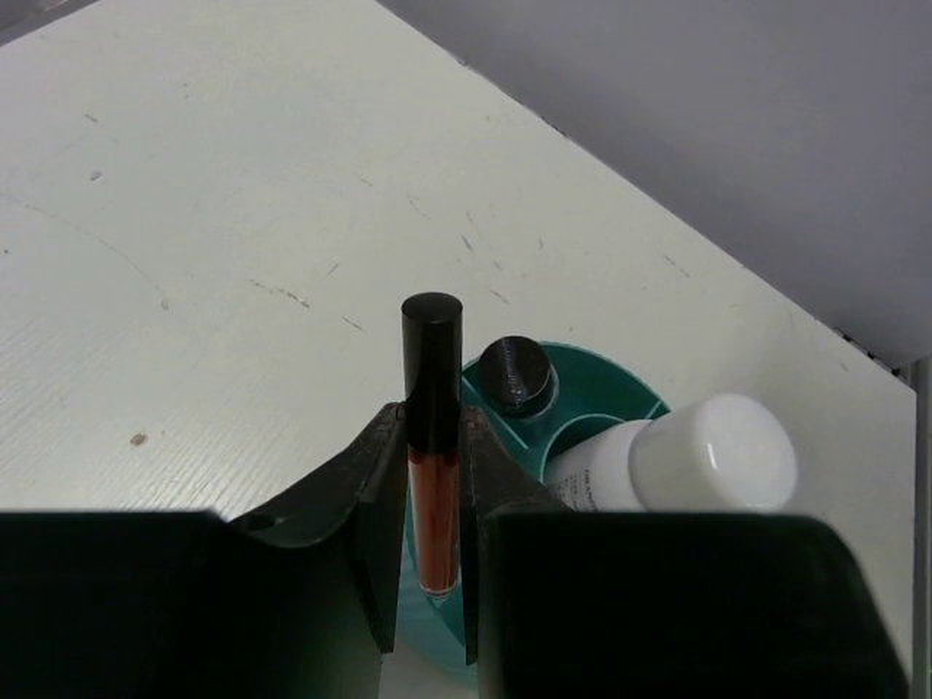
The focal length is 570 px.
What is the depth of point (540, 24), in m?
0.47
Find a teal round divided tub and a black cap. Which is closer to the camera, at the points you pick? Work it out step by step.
Teal round divided tub: at (597, 396), depth ≈ 28.1 cm
Black cap: at (431, 316), depth ≈ 12.1 cm
Depths: 12.1 < 28.1
Answer: black cap
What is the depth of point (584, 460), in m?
0.19
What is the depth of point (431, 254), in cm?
38.1
